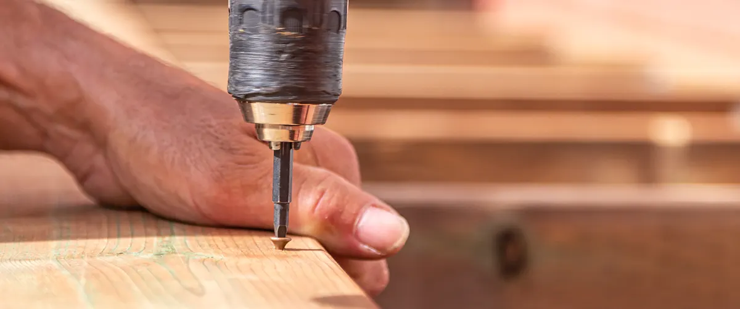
will need to grip the screwdriver bit at (282, 192), how wide is it
(in cm) Number only.
=> 0.6
